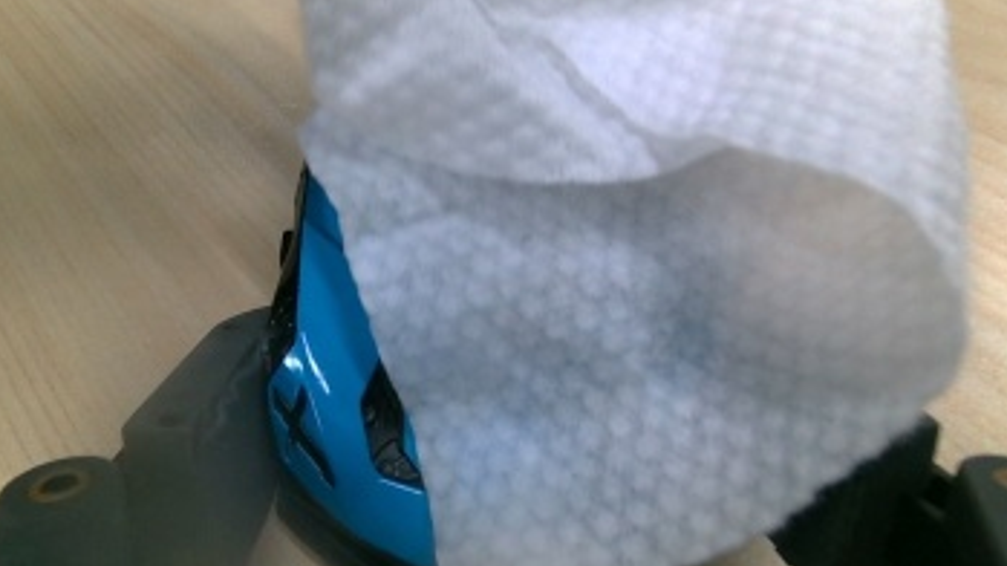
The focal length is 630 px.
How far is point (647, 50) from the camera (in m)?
0.08
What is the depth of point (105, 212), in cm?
13.0
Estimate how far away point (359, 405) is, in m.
0.09
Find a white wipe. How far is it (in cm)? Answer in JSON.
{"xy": [636, 151], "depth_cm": 8.0}
